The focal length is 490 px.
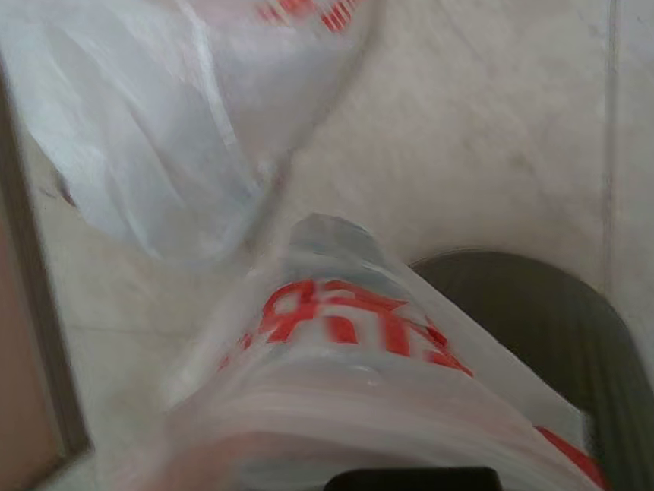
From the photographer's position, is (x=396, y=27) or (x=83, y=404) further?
(x=83, y=404)

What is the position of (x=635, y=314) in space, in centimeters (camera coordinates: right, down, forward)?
(22.7, 5.1, 37.4)

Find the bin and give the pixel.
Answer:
(570, 342)

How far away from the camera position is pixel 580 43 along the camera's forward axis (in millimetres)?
345

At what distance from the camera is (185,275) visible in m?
0.511

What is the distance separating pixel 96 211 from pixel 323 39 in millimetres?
202

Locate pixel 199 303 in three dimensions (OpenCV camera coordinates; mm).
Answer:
(-137, 62, 512)

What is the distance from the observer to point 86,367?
1.970 ft

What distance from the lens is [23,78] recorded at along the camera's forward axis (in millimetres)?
342

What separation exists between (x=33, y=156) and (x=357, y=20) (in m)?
0.428

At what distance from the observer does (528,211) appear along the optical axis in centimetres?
37.8

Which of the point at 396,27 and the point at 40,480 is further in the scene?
the point at 40,480

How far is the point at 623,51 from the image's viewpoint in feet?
1.105

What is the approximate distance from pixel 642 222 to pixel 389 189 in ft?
0.594

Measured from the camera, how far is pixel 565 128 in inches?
14.09

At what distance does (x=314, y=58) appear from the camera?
0.344 m

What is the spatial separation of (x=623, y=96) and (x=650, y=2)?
0.190 ft

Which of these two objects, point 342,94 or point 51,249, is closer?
point 342,94
